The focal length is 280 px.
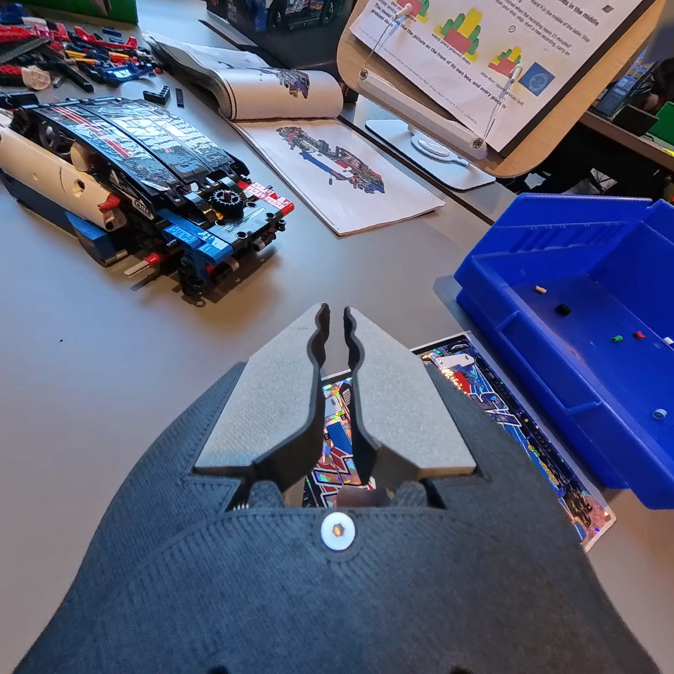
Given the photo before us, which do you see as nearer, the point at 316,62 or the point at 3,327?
the point at 3,327

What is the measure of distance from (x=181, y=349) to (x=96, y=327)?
51mm

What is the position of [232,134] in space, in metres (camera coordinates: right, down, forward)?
(-0.132, -0.256, 0.358)

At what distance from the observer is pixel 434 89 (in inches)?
14.83

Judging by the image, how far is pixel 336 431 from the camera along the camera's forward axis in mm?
176

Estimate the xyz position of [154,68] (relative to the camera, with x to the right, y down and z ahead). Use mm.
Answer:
(-255, -375, 395)

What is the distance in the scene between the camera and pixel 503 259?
26.6 cm

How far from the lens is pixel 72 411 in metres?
0.145

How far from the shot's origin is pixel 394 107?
0.400 meters

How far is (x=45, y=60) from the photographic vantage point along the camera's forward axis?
323 millimetres

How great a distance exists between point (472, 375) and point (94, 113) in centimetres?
32.0

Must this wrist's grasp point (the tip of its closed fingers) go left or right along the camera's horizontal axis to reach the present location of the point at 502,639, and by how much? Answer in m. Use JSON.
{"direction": "right", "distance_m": 0.023}

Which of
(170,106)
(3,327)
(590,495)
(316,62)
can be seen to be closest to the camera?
(3,327)

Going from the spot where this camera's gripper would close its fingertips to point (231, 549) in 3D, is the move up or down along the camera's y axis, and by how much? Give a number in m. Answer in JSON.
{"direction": "down", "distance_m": 0.050}

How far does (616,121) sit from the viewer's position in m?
1.132

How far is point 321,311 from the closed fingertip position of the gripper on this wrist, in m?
0.027

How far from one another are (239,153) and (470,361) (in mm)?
344

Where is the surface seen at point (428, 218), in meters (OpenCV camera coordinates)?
(0.120, -0.155, 0.370)

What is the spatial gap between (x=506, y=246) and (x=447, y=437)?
0.244 m

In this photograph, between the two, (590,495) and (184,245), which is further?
(590,495)

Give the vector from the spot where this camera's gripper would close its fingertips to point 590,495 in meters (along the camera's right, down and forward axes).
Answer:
(0.177, 0.125, 0.045)

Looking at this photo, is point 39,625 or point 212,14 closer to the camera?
point 39,625

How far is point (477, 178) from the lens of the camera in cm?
49.3

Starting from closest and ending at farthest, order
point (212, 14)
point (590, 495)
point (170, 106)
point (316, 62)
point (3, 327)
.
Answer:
point (3, 327)
point (590, 495)
point (170, 106)
point (316, 62)
point (212, 14)

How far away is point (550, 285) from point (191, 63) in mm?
536

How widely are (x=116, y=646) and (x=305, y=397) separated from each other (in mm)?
54

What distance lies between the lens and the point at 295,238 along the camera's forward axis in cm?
27.4
